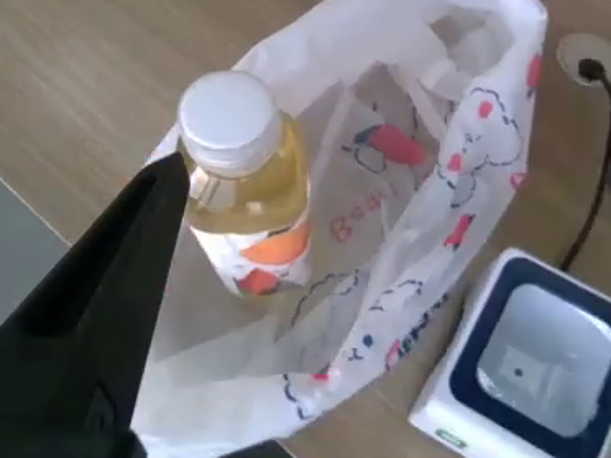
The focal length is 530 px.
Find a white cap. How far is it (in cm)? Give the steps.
Position in the image: (229, 112)
Opposite edges: (205, 76), (253, 172)
Size in pixels = sqrt((253 - 205)^2 + (172 - 76)^2) = 107 px
True size ≈ 3.8 cm
Distance = focal length * true size / size in pixels = 530 * 3.8 / 107 = 18.8 cm
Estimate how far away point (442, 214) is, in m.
0.312
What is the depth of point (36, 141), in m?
0.394
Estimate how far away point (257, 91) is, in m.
0.187
